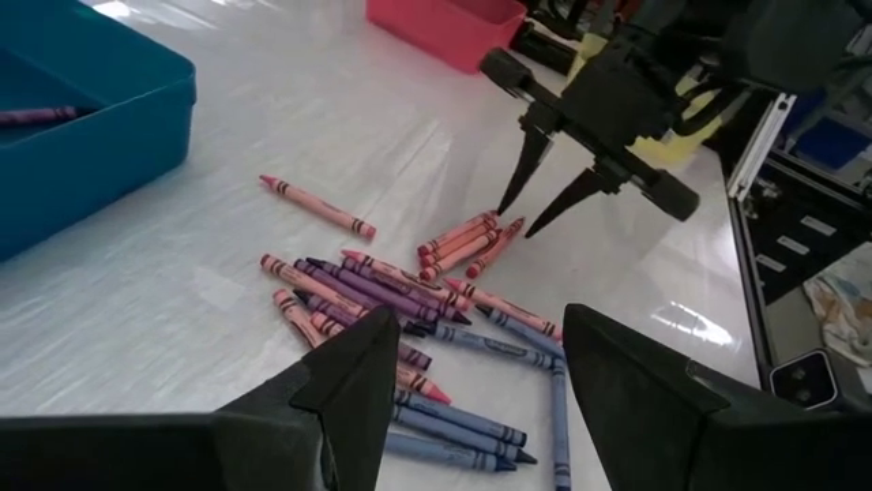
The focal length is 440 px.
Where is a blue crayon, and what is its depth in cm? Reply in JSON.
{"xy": [428, 407], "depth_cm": 23.5}
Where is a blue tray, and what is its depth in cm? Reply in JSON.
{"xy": [76, 60], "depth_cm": 31.0}
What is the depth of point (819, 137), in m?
3.020
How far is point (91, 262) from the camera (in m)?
0.238
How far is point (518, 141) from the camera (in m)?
0.501
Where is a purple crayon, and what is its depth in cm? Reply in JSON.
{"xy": [428, 314], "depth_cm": 28.0}
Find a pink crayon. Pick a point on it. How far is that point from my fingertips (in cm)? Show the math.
Where the fingertips would meet: at (480, 328), depth ~ 11.0 cm
Pink crayon: at (309, 202), depth ~ 31.7 cm
Forward = object depth - fingertip depth = 31.7 - 11.0 = 20.7 cm
Right of the fingertips ~ -10.3 cm
Down from the fingertips ~ -5.4 cm
Total distance = sqrt(forward**2 + right**2 + down**2) = sqrt(20.7**2 + (-10.3)**2 + (-5.4)**2) = 23.7 cm
